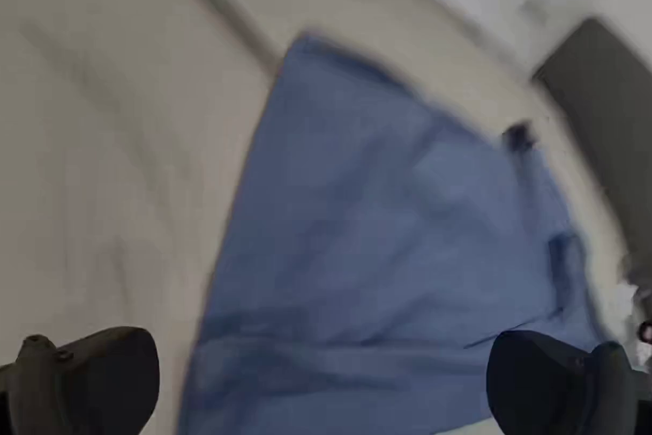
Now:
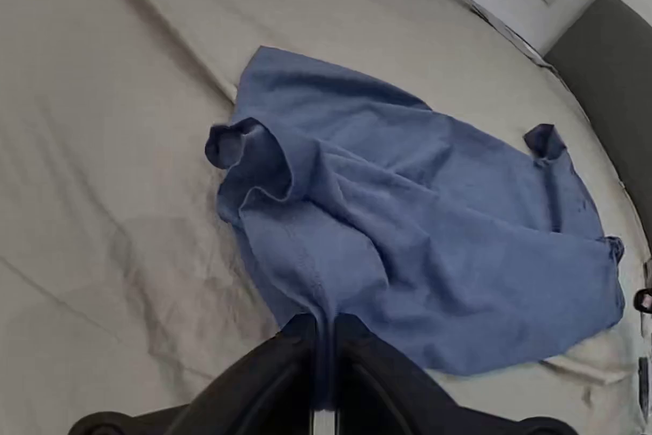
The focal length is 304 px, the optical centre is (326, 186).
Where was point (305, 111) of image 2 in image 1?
[348, 91]
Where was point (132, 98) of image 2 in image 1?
[222, 66]
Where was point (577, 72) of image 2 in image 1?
[563, 87]
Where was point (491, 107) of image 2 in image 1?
[481, 107]
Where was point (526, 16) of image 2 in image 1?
[518, 35]
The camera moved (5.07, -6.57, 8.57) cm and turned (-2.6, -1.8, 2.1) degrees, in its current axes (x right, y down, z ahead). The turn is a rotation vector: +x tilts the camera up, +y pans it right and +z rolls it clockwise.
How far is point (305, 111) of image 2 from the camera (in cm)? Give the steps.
Match in image 1: (348, 91)
Lens distortion: small
Without the rotation = (348, 91) rotated by (2.6, 1.8, -2.1) degrees = (354, 74)
Shift in x = 354 - 305 = 49 px
Pixels from centre = 354 - 326 = 28 px
Depth = (focal length * move right - pixels from centre * move ahead) / shift = (304 * 5.07 - 28 * 8.57) / 49 = (1541.28 - 239.96) / 49 = 1301.32 / 49 = 26.6 cm
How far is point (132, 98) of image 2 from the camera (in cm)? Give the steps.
Match in image 1: (222, 66)
Lens distortion: too large to triangulate
Depth ≈ 20.6 cm
